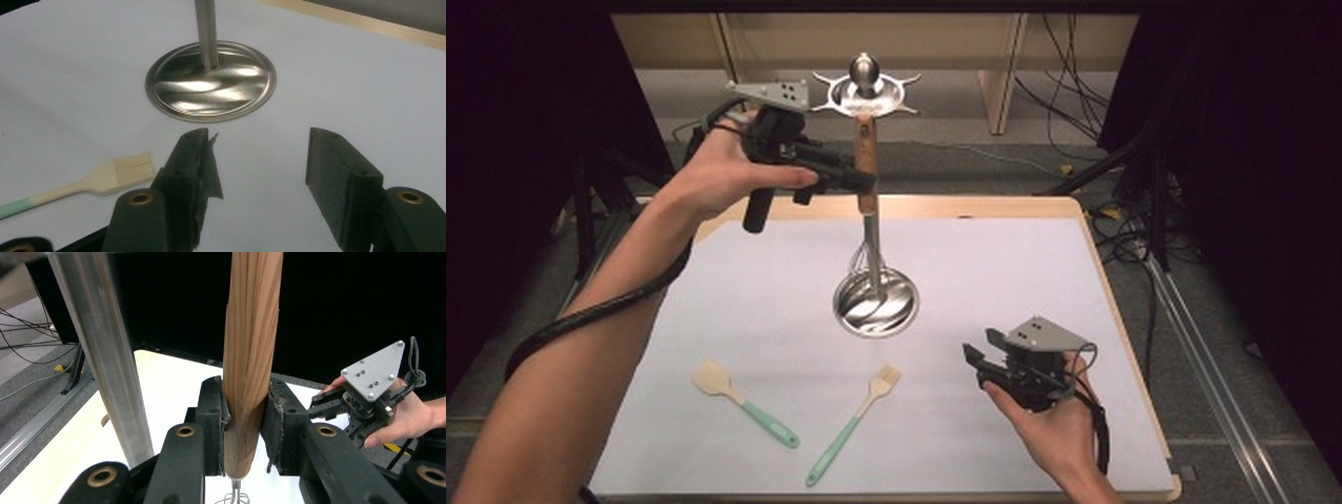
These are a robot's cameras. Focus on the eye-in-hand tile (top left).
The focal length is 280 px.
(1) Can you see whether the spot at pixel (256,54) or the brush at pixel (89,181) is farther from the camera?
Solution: That would be the spot at pixel (256,54).
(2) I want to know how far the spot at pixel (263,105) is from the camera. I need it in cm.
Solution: Around 28.8 centimetres.
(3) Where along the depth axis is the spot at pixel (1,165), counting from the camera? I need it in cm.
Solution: 24.5 centimetres or so.
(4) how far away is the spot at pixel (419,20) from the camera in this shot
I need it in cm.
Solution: The spot at pixel (419,20) sits about 177.0 centimetres away.
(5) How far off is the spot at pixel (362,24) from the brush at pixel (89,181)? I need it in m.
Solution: Close to 0.444 metres.
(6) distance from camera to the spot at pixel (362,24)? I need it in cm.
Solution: Its depth is about 44.3 centimetres.
